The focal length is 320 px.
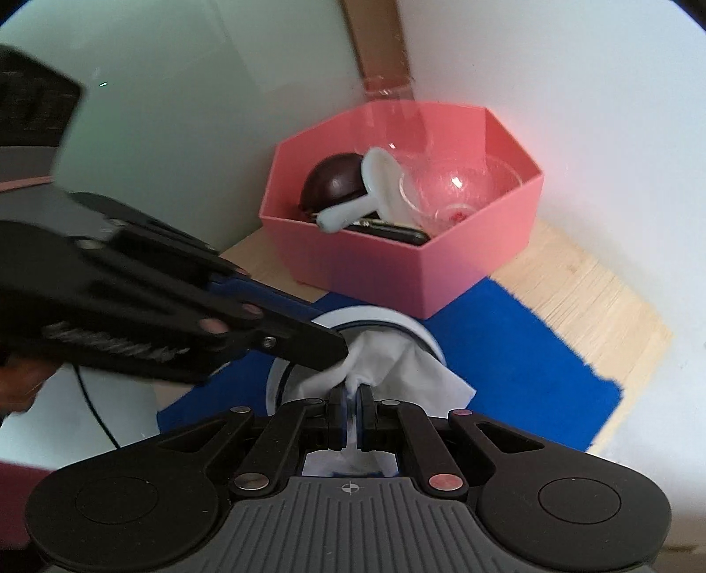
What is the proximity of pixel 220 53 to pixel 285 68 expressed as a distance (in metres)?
0.079

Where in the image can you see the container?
(380,320)

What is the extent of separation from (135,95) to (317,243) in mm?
261

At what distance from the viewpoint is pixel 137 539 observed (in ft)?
0.108

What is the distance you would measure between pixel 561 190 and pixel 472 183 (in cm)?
10.3

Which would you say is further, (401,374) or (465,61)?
(465,61)

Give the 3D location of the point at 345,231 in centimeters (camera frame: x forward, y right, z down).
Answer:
(23.8, -0.5, -5.7)

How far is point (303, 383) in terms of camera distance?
130 mm

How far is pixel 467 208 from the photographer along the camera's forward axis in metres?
0.318

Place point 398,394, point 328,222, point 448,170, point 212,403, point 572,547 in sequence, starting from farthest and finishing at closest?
point 448,170 → point 212,403 → point 328,222 → point 398,394 → point 572,547

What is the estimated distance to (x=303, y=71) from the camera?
304 mm

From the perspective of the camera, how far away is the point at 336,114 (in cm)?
36.2

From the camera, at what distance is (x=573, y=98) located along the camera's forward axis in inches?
7.93

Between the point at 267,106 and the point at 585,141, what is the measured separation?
341 mm

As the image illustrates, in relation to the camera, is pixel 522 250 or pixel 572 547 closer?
pixel 572 547

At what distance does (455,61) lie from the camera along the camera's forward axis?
28.5 cm

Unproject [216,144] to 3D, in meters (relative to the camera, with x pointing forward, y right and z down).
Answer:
(0.315, -0.155, -0.187)

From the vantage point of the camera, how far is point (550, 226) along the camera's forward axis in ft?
0.991

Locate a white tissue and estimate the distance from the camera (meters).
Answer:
(388, 366), 0.134 meters

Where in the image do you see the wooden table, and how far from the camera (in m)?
(587, 287), 0.253 m
